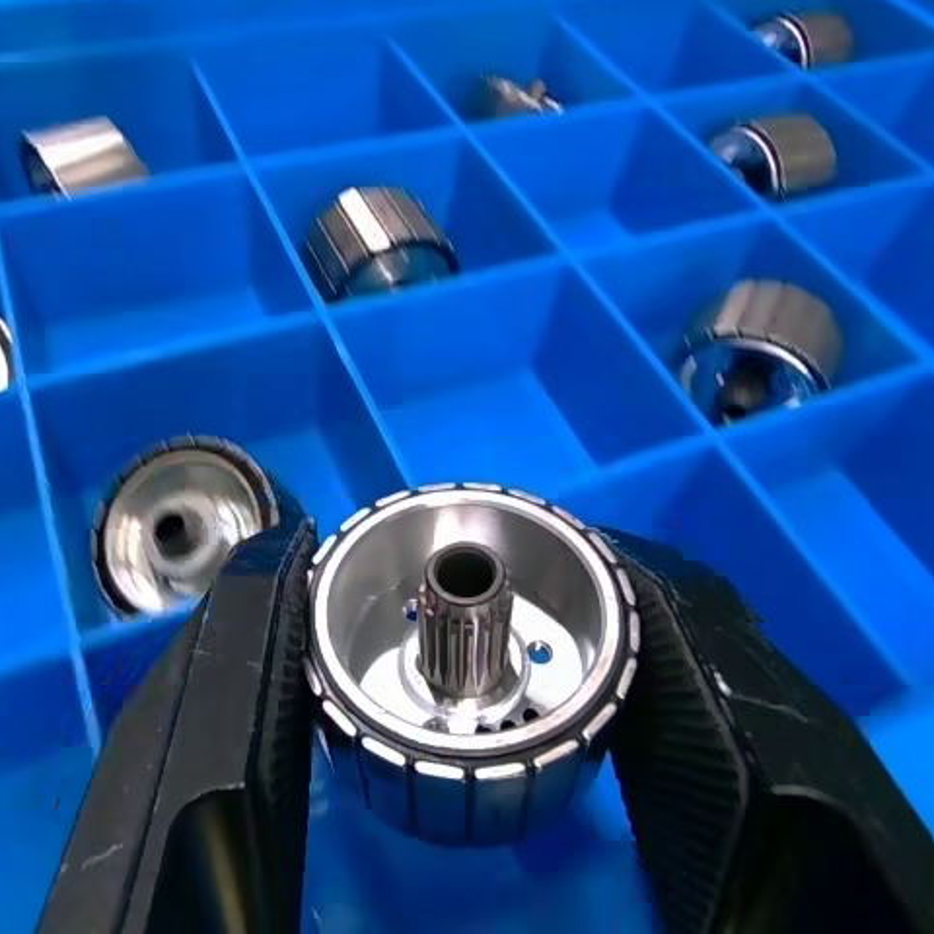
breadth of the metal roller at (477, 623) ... 0.03 m
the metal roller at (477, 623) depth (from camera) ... 0.07 m
